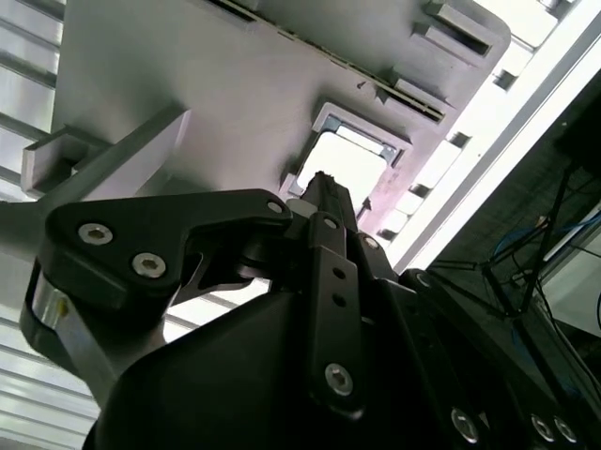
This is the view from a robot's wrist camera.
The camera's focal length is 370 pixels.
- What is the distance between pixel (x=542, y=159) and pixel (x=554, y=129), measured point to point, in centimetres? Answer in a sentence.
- The real-world distance between pixel (x=542, y=159) and pixel (x=554, y=129) is approximately 9.1 cm.
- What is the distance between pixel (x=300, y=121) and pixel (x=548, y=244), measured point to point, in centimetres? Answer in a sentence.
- The real-world distance between pixel (x=300, y=121) and pixel (x=548, y=244) is approximately 103.9 cm.
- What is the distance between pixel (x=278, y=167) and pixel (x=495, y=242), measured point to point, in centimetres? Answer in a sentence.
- The real-world distance between pixel (x=278, y=167) and pixel (x=495, y=242) is approximately 121.2 cm.
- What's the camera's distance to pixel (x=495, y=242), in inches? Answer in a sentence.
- Pixel (x=495, y=242) appears at a camera distance of 48.8 in.
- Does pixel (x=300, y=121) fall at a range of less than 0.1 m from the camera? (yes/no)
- no
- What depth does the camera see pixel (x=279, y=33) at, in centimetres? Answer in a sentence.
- From the viewpoint of this photo, pixel (x=279, y=33) is 18.7 cm away.
